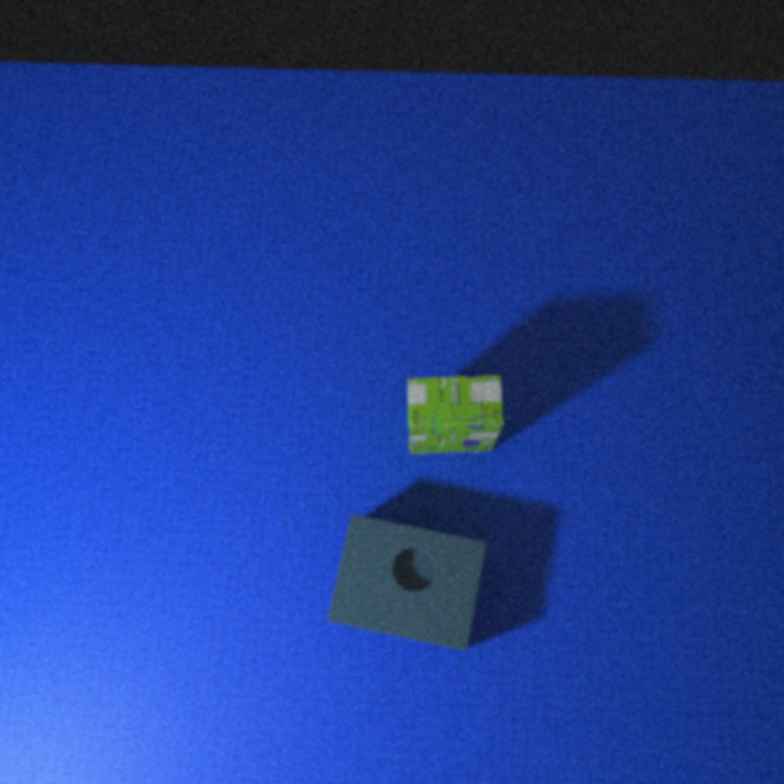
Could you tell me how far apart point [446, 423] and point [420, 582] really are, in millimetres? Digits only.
120

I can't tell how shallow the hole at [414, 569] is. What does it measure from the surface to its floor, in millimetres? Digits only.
12

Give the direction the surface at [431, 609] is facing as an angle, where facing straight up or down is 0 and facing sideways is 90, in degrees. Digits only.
0

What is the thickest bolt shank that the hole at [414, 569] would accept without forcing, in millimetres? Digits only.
32

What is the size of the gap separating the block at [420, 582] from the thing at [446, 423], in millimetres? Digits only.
63

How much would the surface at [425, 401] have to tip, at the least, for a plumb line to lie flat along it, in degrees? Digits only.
90

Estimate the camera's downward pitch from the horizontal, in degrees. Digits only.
72

